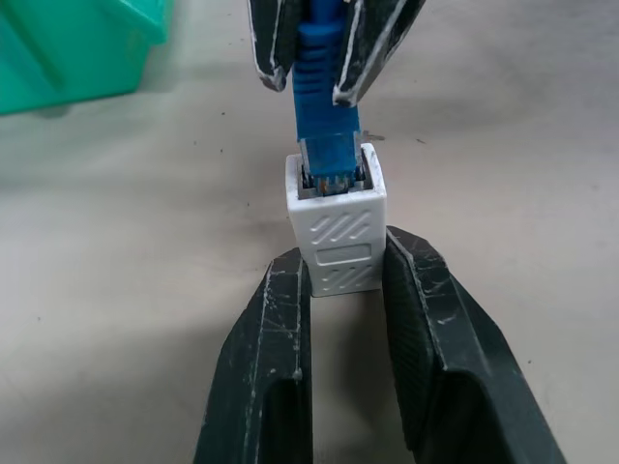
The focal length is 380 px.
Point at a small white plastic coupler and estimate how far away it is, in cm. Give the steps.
Location: (336, 235)
Edges: (293, 228), (385, 214)
Size in the image = √((385 - 293)² + (228 - 214)²) = 93 px
Actual size ≈ 2.0 cm
Distance = focal length · actual size / size in the image = 380 · 2.0 / 93 = 8.2 cm
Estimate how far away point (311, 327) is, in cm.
9.2
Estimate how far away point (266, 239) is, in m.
0.108
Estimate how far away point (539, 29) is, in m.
0.151
